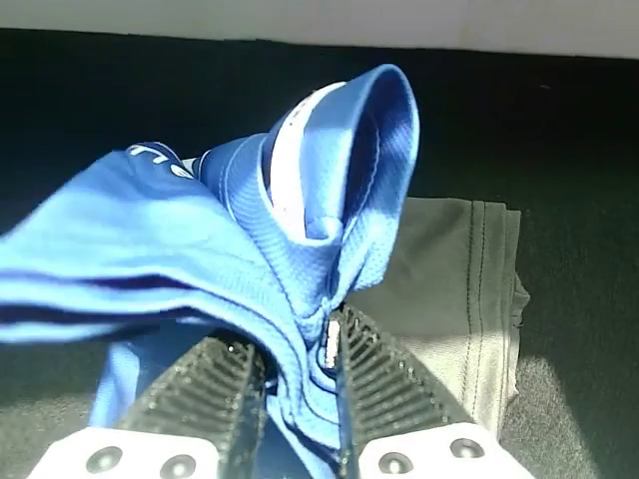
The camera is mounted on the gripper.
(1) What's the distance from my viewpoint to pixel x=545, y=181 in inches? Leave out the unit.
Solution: 12.2
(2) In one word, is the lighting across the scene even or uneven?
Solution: Uneven
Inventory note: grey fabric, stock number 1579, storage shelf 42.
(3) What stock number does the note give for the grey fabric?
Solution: Stock number 1579
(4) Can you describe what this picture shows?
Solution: A gripper with dark ribbed fingers pinches a bunched piece of blue fabric, with a grey piece of fabric lying behind it on a dark surface.
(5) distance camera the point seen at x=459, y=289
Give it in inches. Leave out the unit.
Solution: 10.6
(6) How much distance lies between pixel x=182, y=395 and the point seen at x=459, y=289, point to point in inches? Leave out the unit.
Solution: 8.2
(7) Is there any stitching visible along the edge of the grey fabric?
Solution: Yes, there is.
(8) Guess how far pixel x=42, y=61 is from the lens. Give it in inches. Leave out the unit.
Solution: 11.0
